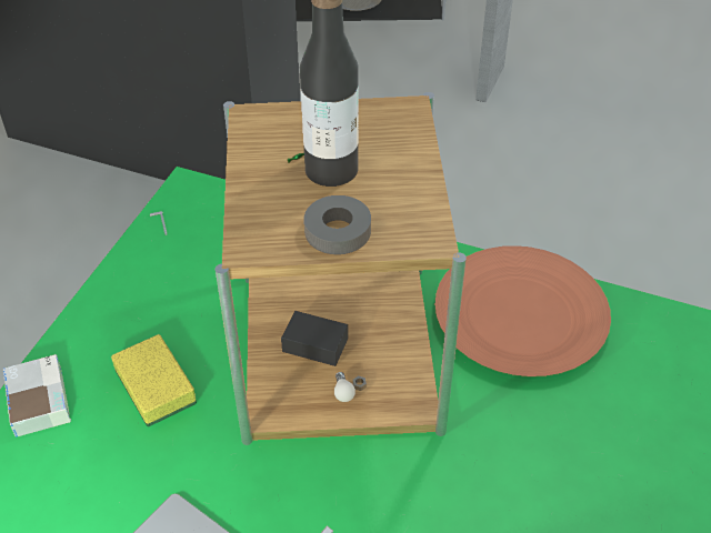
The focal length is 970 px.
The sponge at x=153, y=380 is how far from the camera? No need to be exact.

124 cm.

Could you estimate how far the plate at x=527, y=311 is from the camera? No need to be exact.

136 cm.

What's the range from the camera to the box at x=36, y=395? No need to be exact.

123 cm.

